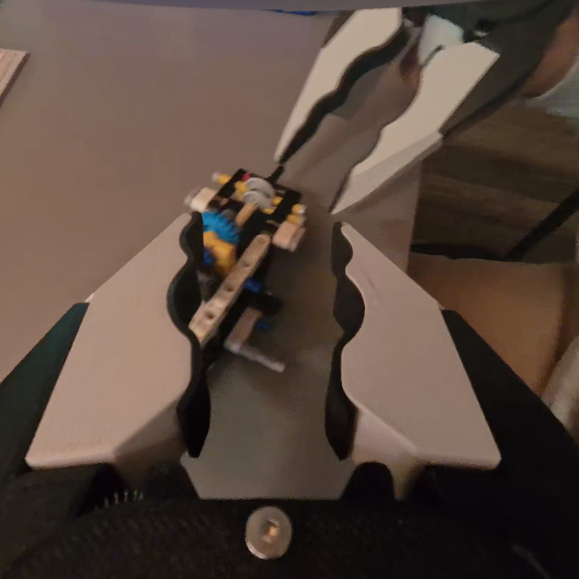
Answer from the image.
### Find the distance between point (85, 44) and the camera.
30.5 cm

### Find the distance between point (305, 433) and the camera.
19.7 cm

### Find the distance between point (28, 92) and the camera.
27.8 cm

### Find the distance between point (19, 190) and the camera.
24.3 cm

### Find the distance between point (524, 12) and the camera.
16.8 cm

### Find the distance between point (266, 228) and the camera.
20.3 cm

